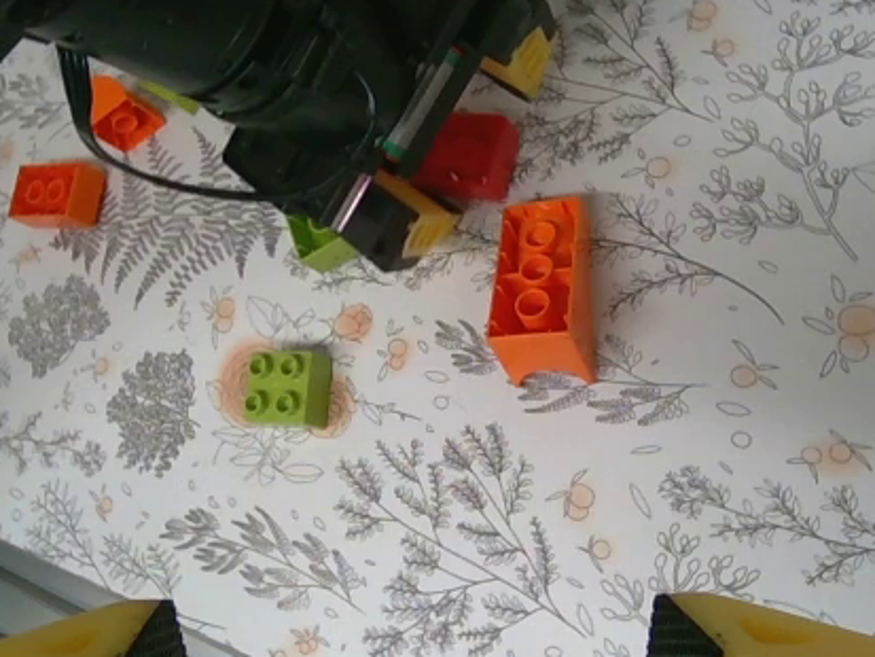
After a quarter turn clockwise, is the orange brick located at (58, 193) below or above the green brick located at (289, 382)? Format: JSON -> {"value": "above"}
After a 180-degree roll of the camera about its lens axis, is the green brick located at (289, 382) pictured to the left or right of the orange brick located at (58, 193)? Format: JSON -> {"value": "left"}
